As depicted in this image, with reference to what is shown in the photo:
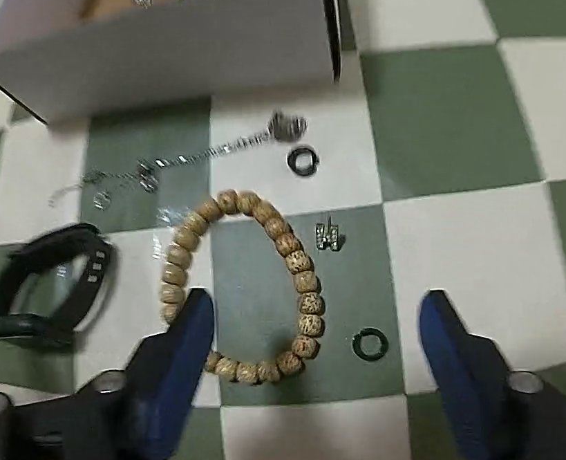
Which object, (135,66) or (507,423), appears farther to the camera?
(135,66)

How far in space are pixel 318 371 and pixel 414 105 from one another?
0.417ft

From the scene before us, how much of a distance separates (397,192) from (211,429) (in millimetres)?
131

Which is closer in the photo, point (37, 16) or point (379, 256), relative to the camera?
point (379, 256)

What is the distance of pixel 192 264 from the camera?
7.44 inches

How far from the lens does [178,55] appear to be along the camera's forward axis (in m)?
0.176

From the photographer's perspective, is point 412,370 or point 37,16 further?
point 37,16

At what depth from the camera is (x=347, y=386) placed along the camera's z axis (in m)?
0.164

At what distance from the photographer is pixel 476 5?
19.6 centimetres

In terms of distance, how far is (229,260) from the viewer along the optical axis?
186 mm

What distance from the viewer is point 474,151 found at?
0.177 m

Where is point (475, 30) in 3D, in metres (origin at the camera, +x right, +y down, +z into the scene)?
(0.102, -0.105, 0.192)

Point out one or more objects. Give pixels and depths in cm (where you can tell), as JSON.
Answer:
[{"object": "open cardboard box", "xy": [180, 23], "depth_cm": 15.4}, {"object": "black ring", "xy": [304, 159]}, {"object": "black wristband", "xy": [53, 288], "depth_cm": 20.0}, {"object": "dark green ring", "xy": [370, 343]}, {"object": "wooden bead bracelet", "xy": [244, 283]}, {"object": "thin silver chain", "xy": [180, 161]}]

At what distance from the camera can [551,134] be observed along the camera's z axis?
0.561 ft

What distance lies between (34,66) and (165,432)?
0.183 m

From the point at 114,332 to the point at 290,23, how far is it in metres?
0.159

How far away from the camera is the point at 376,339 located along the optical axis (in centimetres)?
16.6

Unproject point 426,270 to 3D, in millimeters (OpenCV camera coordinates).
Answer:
(59, 18, 169)
